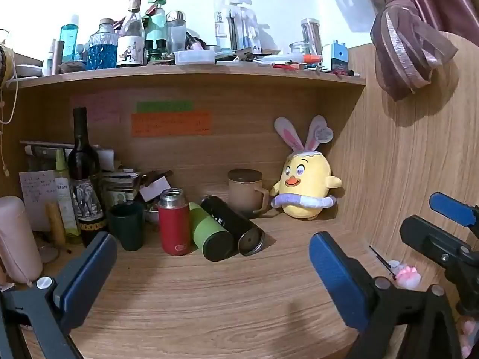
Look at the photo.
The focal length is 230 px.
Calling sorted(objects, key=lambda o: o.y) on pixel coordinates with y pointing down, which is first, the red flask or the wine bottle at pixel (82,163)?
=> The wine bottle
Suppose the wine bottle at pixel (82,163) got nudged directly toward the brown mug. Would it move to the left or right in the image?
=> Right
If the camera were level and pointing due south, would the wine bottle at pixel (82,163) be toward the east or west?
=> East
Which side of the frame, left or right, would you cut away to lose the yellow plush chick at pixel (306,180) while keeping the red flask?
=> Right
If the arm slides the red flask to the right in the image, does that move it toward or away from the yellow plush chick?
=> Toward
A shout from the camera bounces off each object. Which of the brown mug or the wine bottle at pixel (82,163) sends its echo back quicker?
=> The wine bottle
